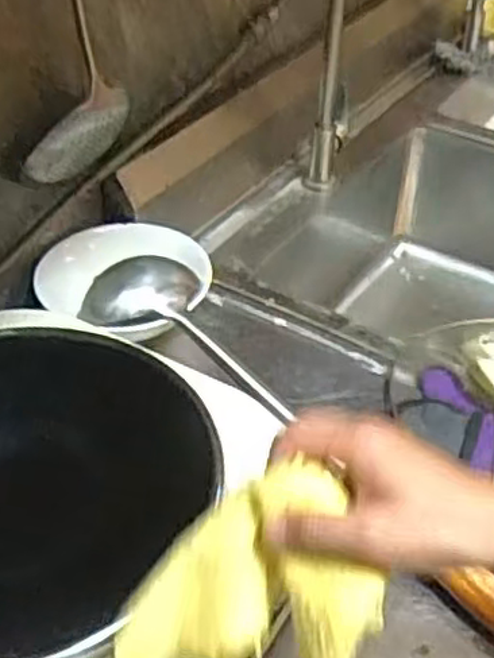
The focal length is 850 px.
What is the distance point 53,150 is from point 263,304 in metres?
0.249

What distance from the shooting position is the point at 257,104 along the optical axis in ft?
3.007

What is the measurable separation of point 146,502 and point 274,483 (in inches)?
8.39

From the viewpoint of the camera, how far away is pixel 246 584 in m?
0.404

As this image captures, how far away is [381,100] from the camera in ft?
3.823

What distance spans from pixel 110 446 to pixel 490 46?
91.6 centimetres

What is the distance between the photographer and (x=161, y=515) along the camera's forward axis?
23.03 inches

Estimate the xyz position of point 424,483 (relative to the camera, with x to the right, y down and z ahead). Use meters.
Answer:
(0.078, 0.068, 0.380)

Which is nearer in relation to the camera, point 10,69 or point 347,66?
point 10,69

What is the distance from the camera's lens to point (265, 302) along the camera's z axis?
2.637 feet

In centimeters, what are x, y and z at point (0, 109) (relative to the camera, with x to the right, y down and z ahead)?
(-19.0, -16.9, 64.5)

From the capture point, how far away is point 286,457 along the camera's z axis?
40.4 cm

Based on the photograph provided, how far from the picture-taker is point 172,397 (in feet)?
2.044

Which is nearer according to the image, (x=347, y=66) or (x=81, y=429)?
(x=81, y=429)

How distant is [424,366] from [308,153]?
359 millimetres

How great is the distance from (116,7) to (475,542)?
535 mm

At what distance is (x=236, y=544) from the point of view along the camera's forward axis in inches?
15.98

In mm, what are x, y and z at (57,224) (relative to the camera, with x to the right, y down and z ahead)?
(-165, -91, 729)

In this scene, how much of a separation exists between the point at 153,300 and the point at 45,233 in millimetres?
122

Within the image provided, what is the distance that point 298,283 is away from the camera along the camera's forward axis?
111.6 cm
